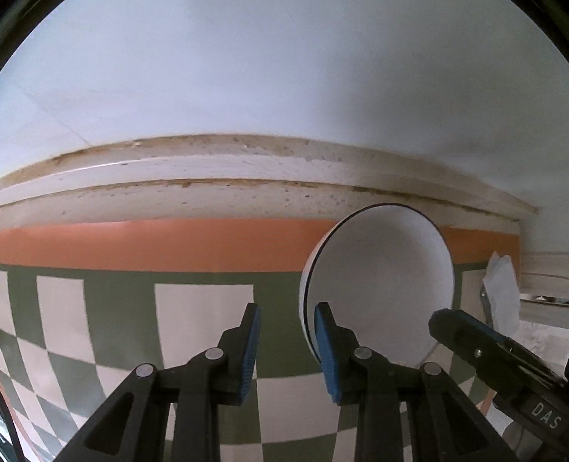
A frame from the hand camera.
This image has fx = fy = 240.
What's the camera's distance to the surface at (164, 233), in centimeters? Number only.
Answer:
15.7
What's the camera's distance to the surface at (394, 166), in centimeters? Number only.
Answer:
15.8
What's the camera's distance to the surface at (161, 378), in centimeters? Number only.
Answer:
6.2
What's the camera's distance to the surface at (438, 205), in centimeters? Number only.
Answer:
20.3
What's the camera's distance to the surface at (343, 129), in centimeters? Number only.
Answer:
13.5
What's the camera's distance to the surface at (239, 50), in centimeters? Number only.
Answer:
7.7
